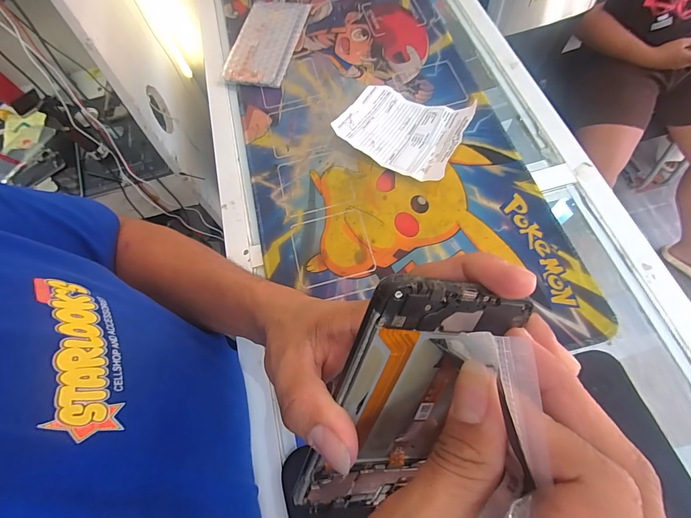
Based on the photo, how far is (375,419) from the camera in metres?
0.161

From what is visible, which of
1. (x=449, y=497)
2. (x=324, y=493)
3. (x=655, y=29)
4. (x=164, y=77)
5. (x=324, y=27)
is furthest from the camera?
(x=655, y=29)

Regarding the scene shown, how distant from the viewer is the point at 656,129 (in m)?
1.166

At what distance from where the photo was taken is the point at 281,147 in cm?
40.6

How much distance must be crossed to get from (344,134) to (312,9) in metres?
0.256

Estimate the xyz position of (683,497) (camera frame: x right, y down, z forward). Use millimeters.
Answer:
(253, 179, 252)

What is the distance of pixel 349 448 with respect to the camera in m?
0.131

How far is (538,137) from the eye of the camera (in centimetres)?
39.1

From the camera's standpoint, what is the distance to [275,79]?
44.3 cm

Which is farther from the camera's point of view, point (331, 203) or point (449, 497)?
point (331, 203)

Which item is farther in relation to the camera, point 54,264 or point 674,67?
point 674,67

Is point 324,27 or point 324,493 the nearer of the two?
point 324,493

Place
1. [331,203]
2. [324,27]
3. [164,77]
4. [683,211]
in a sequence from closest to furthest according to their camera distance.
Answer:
[331,203], [324,27], [164,77], [683,211]

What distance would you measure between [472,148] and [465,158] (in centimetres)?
1.7

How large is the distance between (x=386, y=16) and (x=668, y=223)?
1670 millimetres

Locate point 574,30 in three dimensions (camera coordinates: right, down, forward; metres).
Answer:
(0.684, -0.684, 1.004)

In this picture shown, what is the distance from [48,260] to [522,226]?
1.259 feet

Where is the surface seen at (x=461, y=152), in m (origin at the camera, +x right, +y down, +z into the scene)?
(0.134, -0.122, 0.387)

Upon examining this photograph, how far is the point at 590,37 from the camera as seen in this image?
1019 mm

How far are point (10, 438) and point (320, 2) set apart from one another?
600mm

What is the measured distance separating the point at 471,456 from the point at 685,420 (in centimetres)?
49.8

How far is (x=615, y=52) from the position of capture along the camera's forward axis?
102.8cm

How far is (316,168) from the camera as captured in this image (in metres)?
0.390
